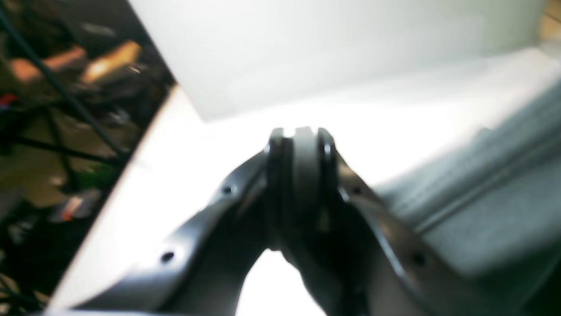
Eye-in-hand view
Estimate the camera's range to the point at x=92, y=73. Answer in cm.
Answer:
95.4
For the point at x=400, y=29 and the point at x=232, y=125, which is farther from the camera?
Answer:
point at x=232, y=125
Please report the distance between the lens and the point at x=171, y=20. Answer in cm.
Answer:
59.1
